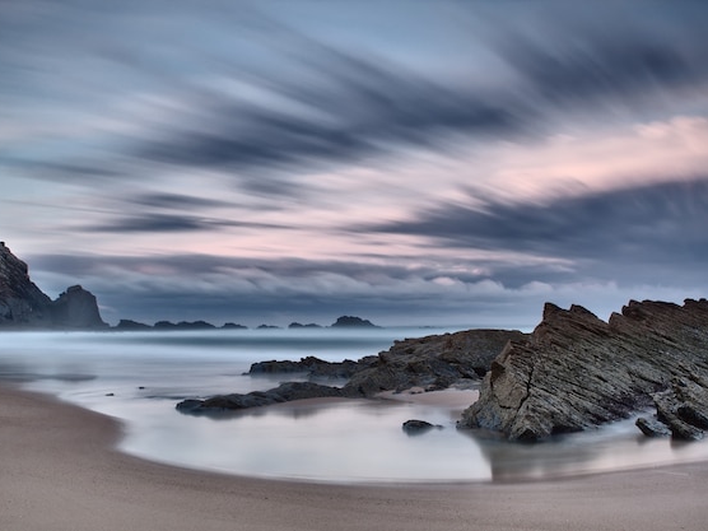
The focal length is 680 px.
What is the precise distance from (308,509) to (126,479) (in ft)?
12.8

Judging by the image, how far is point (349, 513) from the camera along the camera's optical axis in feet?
33.8

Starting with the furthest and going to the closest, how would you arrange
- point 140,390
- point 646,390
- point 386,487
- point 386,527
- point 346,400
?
1. point 140,390
2. point 346,400
3. point 646,390
4. point 386,487
5. point 386,527

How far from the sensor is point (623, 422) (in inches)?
759

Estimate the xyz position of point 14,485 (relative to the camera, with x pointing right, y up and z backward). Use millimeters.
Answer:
(-5660, -3677, -11178)

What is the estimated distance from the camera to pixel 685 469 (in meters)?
13.7

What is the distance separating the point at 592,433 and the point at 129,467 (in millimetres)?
11867

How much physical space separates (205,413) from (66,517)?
14272mm

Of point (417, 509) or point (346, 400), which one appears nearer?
point (417, 509)

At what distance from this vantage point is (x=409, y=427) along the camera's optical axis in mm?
19947

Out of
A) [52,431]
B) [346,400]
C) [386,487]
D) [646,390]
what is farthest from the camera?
[346,400]

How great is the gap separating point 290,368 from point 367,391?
1708 cm

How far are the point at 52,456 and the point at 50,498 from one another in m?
3.96

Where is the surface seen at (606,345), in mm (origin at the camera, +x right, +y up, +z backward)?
(8054, -2563, -21797)

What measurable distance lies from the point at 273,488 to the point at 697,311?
66.9 feet

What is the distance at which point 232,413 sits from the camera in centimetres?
2336

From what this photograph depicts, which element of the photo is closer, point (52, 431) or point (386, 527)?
point (386, 527)

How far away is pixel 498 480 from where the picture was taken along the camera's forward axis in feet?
44.0

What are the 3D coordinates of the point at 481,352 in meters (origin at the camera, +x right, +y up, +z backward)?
(6.93, -4.70, -36.92)

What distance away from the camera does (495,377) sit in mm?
19707

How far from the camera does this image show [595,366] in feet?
67.7

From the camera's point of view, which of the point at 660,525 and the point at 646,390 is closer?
the point at 660,525

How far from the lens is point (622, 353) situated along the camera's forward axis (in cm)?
2192
